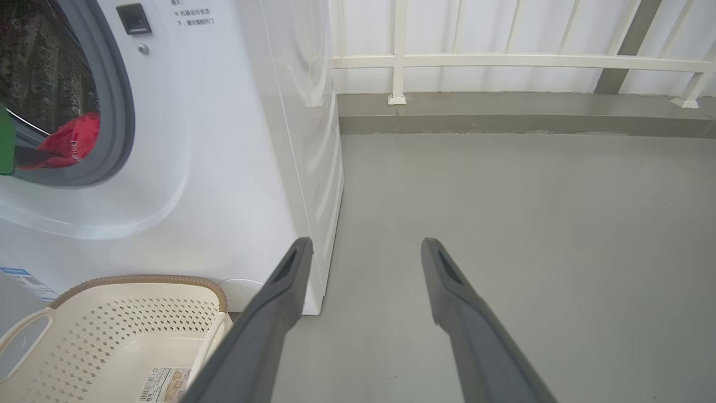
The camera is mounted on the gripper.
Q: Tell me the distance from the viewpoint to pixel (530, 298). (in cm) Tell me briefly.
A: 53.2 cm from the camera.
Q: I want to know how far pixel (179, 94) is from the camera. (in cm) Tell me briefly.
A: Around 26.0 cm.
Q: Which of pixel (626, 66) and pixel (332, 207) is at the greater distance from the camera? Tell me briefly.
A: Pixel (626, 66) is deeper.
Q: Need depth of pixel (576, 77) from the camera. (in cm) Tell me briefly.
A: Pixel (576, 77) sits about 114.4 cm away.
Q: Is pixel (149, 91) at less than 58 cm from the camera? Return a boolean.
A: True
Q: Compute the depth of pixel (189, 96) in camera coordinates. (in cm) Tell me briefly.
A: Depth: 24.6 cm.
